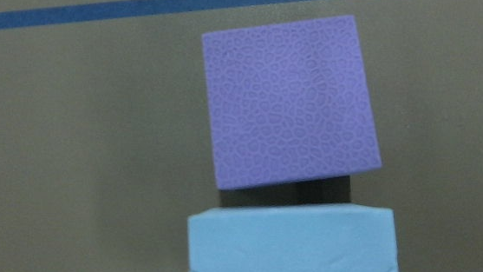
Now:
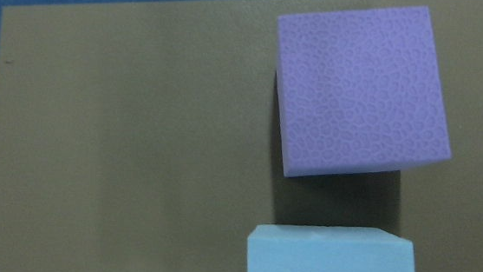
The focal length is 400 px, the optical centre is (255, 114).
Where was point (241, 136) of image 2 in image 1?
[189, 151]
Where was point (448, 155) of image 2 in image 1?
[379, 164]
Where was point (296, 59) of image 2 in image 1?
[222, 76]
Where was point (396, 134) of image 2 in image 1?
[325, 146]
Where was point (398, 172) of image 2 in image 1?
[349, 178]
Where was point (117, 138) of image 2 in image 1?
[65, 162]
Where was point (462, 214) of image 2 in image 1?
[415, 216]
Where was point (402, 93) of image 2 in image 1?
[329, 104]
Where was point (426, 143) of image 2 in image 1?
[355, 154]
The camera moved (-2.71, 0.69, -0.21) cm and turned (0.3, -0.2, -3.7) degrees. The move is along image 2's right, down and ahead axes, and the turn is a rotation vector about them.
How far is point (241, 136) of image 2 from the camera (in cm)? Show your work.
In image 1: (189, 151)
Lens distortion: small
With the camera's turn undone = (189, 151) rotated by (-0.3, 0.2, 3.7) degrees = (188, 149)
Parallax in x = 188 - 241 = -53 px
Pixels from centre = 188 - 255 = -67 px
Depth = (focal length * move right - pixels from centre * move ahead) / parallax = (400 * (-2.71) - (-67) * (-0.21)) / (-53) = (-1084 - 14.07) / (-53) = -1098.07 / (-53) = 20.7 cm
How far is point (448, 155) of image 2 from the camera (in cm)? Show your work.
In image 1: (379, 164)
Lens distortion: small
With the camera's turn undone = (379, 164) rotated by (-0.3, 0.2, 3.7) degrees = (377, 174)
Parallax in x = 377 - 448 = -71 px
Pixels from centre = 377 - 255 = 122 px
Depth = (focal length * move right - pixels from centre * move ahead) / parallax = (400 * (-2.71) - 122 * (-0.21)) / (-71) = (-1084 - (-25.62)) / (-71) = -1058.38 / (-71) = 14.9 cm
